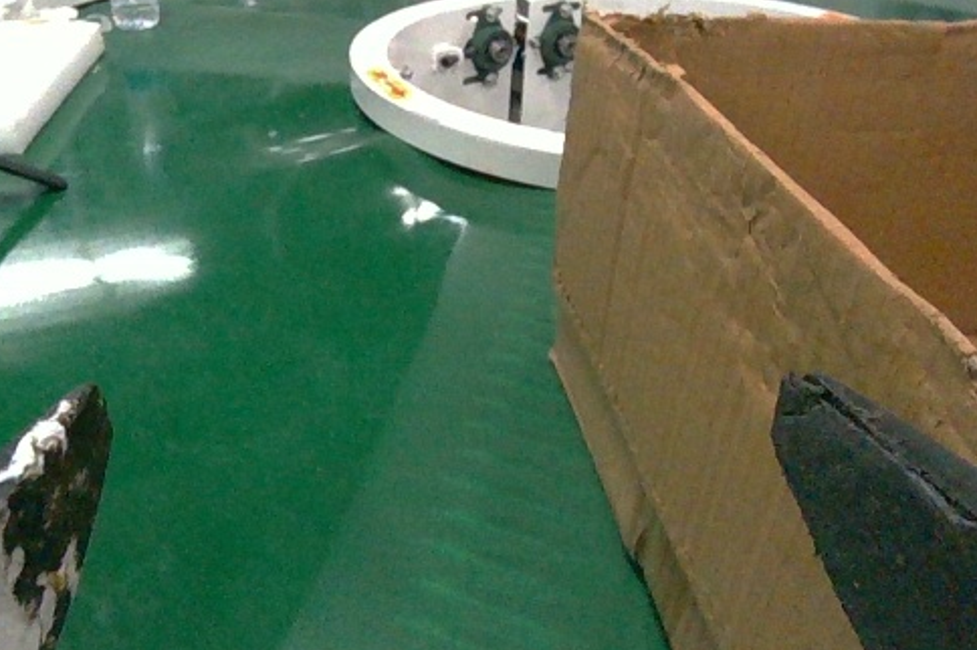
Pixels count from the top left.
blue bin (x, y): not in frame
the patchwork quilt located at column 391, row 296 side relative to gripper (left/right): not in the image
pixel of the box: column 685, row 249
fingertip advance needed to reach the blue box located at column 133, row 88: blue box not found
